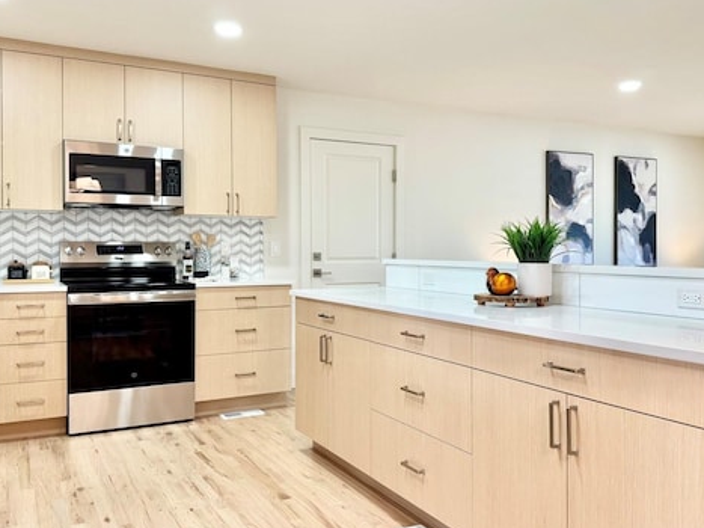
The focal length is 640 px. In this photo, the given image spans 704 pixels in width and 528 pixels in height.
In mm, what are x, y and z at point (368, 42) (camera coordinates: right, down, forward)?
(103, -1334, 3858)

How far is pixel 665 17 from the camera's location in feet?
11.2

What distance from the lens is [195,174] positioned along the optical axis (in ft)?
14.4

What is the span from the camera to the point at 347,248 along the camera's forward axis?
5.26 m

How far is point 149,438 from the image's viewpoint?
12.6ft

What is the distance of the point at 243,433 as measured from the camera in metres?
3.89

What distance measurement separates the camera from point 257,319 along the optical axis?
4.40m

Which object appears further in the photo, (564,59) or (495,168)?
(495,168)

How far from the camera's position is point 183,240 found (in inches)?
183

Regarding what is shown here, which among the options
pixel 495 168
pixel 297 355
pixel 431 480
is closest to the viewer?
pixel 431 480

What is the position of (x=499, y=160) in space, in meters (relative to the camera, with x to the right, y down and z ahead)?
(1.41, -0.99, 6.05)

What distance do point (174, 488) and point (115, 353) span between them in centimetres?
124

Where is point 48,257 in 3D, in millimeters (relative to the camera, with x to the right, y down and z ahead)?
(-1963, -46, 4255)

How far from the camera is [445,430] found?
90.8 inches

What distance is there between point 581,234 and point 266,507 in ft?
15.6

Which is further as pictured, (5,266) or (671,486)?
(5,266)

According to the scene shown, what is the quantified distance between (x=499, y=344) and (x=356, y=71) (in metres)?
2.98

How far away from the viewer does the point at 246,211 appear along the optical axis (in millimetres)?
4577

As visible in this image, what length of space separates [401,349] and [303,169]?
2767 millimetres

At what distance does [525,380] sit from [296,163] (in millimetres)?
3472

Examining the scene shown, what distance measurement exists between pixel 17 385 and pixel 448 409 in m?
2.69

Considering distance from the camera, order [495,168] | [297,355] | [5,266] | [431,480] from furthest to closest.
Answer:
[495,168]
[5,266]
[297,355]
[431,480]

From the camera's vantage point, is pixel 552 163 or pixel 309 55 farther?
pixel 552 163
